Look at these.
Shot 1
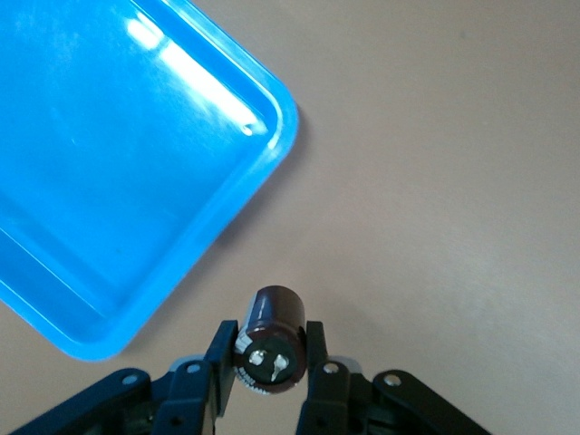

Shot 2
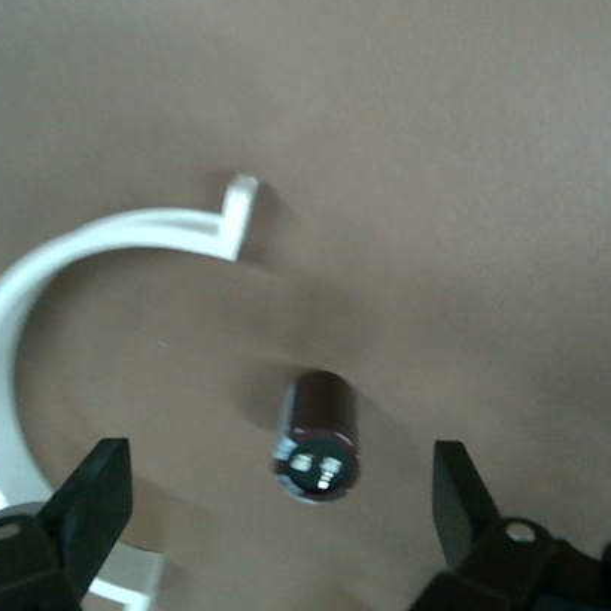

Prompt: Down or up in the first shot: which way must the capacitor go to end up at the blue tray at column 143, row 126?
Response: up

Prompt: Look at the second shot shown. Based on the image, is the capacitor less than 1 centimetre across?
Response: no

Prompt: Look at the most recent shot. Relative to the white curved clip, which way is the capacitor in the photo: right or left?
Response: right

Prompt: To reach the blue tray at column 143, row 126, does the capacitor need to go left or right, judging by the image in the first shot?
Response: left

